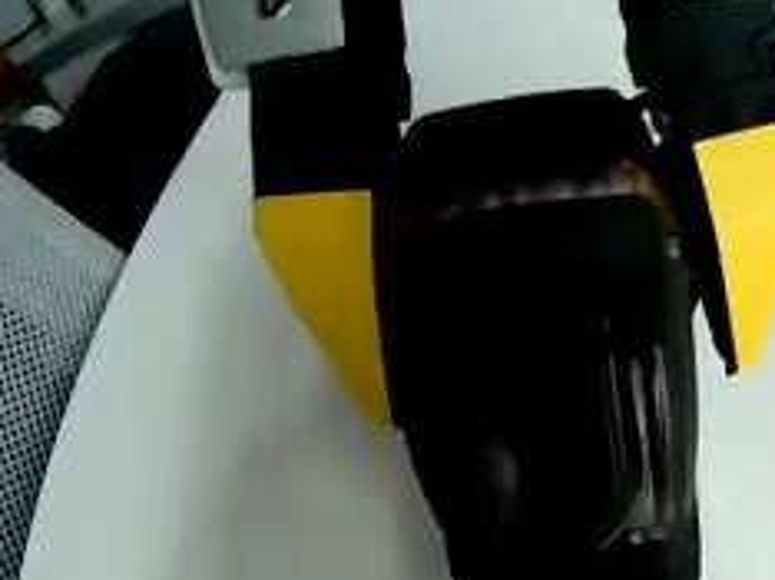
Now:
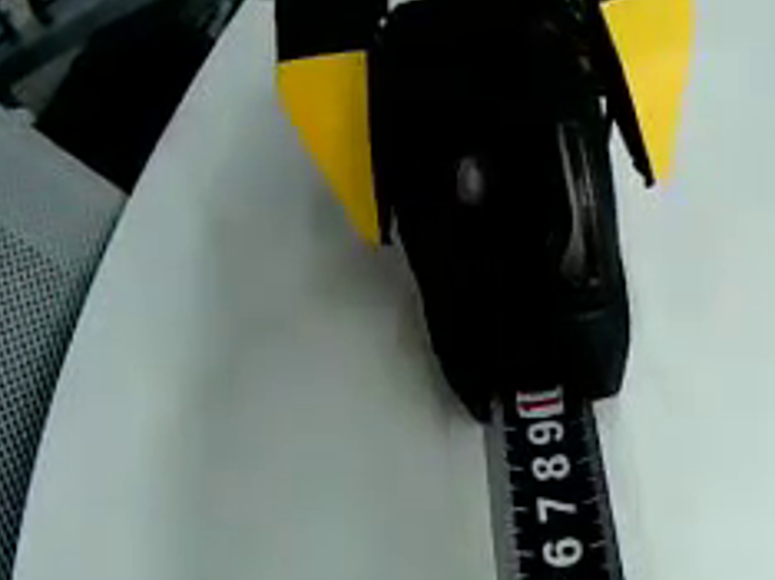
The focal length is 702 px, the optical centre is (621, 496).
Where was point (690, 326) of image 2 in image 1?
[765, 537]
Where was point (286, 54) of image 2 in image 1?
[265, 187]
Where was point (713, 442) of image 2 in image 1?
out of view
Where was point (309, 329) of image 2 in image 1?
[315, 485]
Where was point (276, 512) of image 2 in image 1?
out of view
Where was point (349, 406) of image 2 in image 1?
out of view
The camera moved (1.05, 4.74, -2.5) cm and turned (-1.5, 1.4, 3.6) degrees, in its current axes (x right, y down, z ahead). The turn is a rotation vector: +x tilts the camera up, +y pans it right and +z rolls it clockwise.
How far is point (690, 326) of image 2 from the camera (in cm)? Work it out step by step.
In image 1: (765, 537)
Lens distortion: small
With the camera's turn undone = (765, 537) rotated by (1.5, -1.4, -3.6) degrees = (749, 510)
Parallax in y = 510 - 326 = 184 px
Pixels from centre = 510 - 496 = 14 px
Depth = (focal length · move down - pixels from centre · move ahead) / parallax = (702 · 4.74 - 14 · (-2.5)) / 184 = (3327.48 - (-35)) / 184 = 3362.48 / 184 = 18.3 cm
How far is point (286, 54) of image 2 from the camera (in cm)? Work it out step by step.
In image 1: (265, 187)
Lens distortion: too large to triangulate
Depth by eye ≈ 11.4 cm
